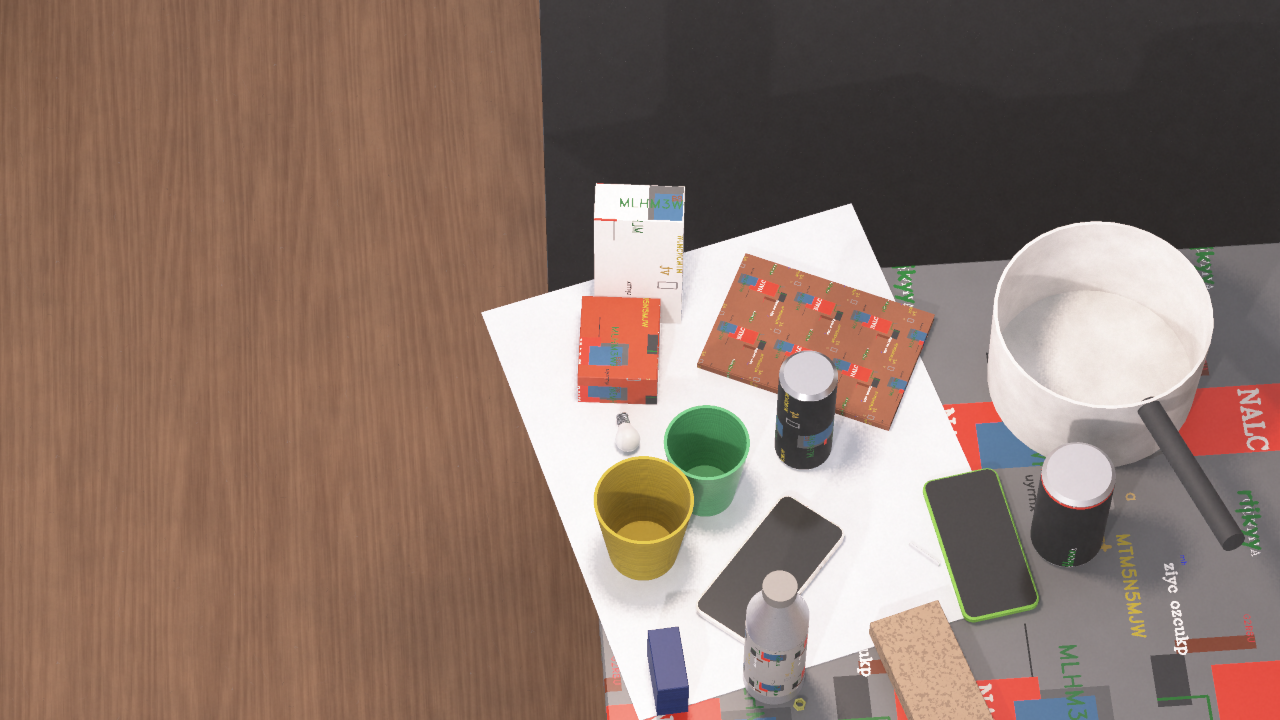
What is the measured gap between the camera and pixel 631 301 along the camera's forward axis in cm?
371.3

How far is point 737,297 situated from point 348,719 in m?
1.02

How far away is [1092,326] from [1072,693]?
0.38 metres

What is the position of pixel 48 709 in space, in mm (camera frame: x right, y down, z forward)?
(-677, 400, 4561)

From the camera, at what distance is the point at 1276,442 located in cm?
369.4

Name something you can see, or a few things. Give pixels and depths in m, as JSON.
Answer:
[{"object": "pot", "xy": [1105, 351], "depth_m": 3.739}, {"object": "box", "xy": [619, 350], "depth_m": 3.686}]

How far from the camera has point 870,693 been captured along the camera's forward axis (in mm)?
3560

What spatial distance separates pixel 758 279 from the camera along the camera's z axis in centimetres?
377.1

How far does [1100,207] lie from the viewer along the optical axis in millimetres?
4356

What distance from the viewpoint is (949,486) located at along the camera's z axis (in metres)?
3.66

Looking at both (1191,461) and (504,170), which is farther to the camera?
(504,170)

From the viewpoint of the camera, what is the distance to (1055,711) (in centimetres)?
355.2

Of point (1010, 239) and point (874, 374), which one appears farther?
point (1010, 239)

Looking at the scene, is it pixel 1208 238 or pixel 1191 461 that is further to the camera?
pixel 1208 238

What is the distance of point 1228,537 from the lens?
3.48 metres

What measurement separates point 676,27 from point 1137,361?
609 mm

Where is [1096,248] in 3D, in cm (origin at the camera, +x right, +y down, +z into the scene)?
(42.5, -10.4, 371.3)

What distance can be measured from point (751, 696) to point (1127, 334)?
20.47 inches
